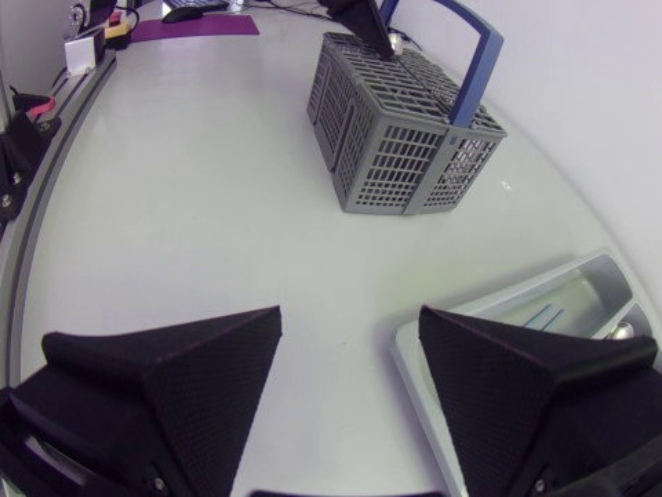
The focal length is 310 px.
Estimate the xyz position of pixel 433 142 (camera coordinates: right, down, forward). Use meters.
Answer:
(0.089, -0.092, 0.254)

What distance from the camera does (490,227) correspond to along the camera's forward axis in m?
0.355

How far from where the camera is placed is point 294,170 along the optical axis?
1.096ft

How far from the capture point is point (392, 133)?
0.243 meters

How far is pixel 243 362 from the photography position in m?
0.084

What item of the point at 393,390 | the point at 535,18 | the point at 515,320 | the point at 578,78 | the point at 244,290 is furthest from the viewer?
the point at 535,18

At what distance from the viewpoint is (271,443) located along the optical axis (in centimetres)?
17.2

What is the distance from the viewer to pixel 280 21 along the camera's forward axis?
0.755 m

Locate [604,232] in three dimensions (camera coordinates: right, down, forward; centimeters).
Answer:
(54.3, -2.4, 44.8)

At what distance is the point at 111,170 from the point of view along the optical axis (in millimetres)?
275

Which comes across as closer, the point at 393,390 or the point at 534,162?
the point at 393,390

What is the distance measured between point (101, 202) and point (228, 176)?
0.458 ft

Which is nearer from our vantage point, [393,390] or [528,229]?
[393,390]

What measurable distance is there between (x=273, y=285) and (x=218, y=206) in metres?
0.098

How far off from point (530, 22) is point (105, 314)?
943 mm

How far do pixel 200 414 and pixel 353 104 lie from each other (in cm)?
26.7

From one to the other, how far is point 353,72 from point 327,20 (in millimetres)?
900

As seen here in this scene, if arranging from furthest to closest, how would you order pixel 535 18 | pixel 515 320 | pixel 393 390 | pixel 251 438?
pixel 535 18, pixel 515 320, pixel 393 390, pixel 251 438

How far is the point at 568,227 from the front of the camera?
0.414m

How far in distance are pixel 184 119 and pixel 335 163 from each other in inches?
8.55

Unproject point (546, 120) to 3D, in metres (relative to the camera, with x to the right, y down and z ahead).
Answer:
(0.498, -0.293, 0.557)

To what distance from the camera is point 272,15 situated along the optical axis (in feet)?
2.610
